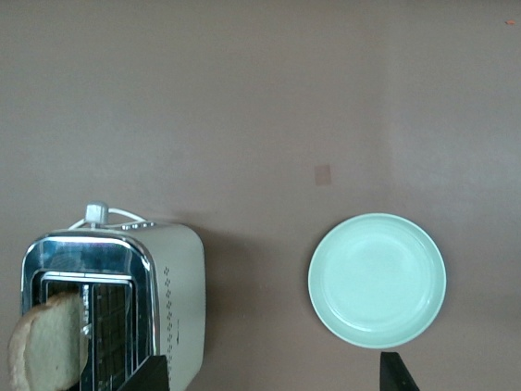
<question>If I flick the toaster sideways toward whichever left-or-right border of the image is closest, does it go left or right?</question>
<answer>left</answer>
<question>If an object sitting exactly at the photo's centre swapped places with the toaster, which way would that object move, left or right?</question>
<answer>left</answer>
